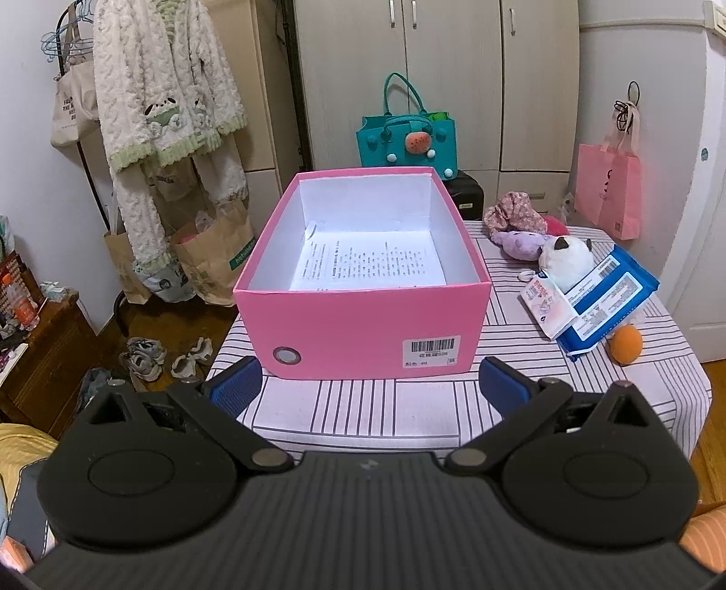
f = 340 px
| distance between the point at column 212, row 158 and the open pink cardboard box near column 363, row 327 | 1.098 m |
| distance between the point at column 543, row 146 and the point at column 445, row 209 | 1.022 m |
| distance between the point at column 483, row 157 and the point at column 270, row 170 | 0.813 m |
| distance between the point at column 472, row 309 and the point at column 630, row 329 | 0.201 m |
| the point at column 483, row 157 or the open pink cardboard box near column 363, row 327 in front | The open pink cardboard box near column 363, row 327 |
